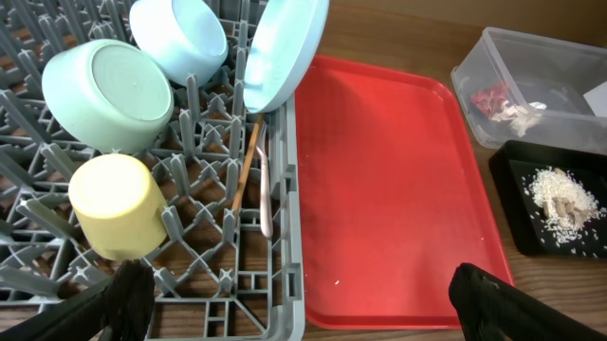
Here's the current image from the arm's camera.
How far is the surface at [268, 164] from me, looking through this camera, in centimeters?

39.2cm

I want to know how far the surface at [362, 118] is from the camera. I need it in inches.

19.2in

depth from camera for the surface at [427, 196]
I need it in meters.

0.447m

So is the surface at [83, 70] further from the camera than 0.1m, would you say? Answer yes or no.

yes

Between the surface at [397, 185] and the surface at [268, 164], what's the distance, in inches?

7.5in

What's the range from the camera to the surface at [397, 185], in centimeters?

44.4cm

